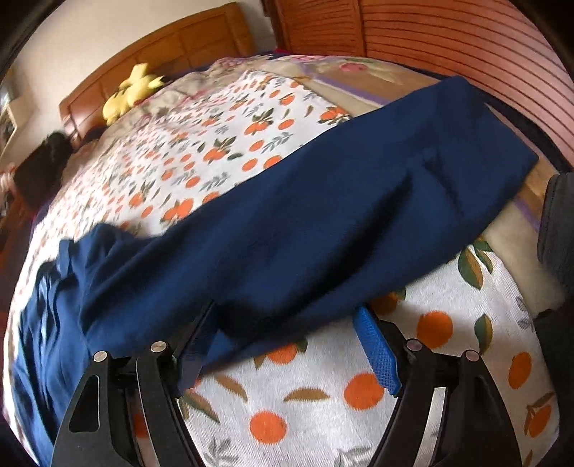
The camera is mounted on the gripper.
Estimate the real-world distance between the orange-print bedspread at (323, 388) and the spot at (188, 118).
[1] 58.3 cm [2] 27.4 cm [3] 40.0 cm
[1]

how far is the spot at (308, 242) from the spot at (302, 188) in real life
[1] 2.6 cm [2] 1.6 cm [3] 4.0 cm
[3]

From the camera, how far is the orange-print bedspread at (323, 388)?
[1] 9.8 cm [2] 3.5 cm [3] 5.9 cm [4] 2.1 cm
[1]

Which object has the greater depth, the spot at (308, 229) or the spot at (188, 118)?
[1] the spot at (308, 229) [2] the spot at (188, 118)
[2]

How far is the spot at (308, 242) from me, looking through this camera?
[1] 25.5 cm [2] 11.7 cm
[2]

